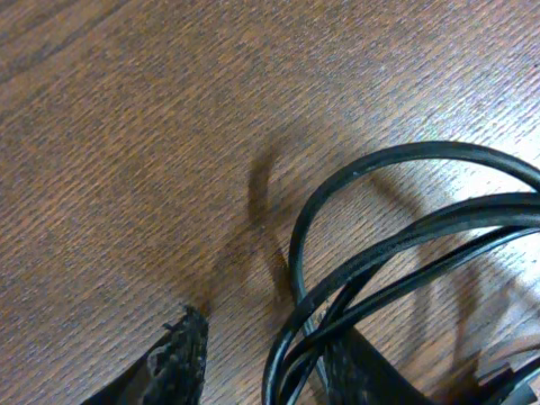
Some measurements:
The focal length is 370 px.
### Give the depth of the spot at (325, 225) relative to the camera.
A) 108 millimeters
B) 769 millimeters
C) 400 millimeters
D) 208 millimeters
A) 108 millimeters

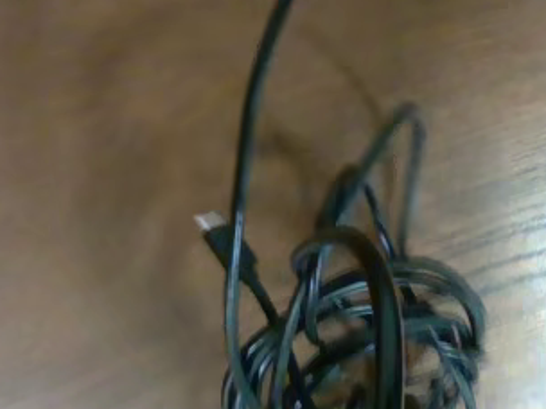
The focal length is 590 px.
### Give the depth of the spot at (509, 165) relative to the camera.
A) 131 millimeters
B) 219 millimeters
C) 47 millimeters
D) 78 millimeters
B) 219 millimeters

